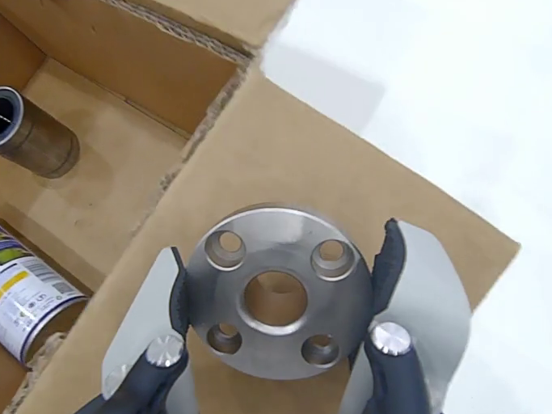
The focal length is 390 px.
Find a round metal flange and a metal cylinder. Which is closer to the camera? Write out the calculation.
Round metal flange: pixel (277, 331), depth ≈ 10.9 cm
Metal cylinder: pixel (1, 111), depth ≈ 31.2 cm
Comparison: 10.9 < 31.2
Closer: round metal flange
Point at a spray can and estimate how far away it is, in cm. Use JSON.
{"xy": [11, 293], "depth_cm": 27.5}
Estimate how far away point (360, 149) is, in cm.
14.4
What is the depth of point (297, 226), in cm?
10.3
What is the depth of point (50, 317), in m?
0.268
